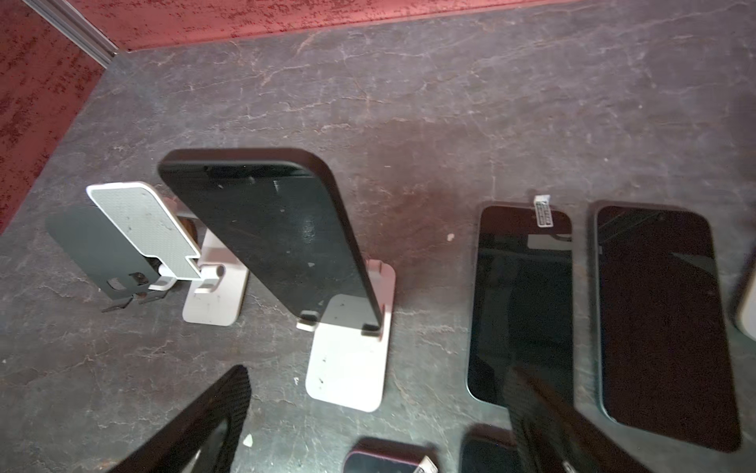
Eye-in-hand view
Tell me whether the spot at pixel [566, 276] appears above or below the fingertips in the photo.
Above
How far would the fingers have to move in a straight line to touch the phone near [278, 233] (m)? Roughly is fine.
Approx. 0.07 m
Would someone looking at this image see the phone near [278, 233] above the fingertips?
Yes
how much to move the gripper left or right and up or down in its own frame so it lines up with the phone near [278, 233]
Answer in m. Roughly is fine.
0.04 m to the left, 0.03 m up
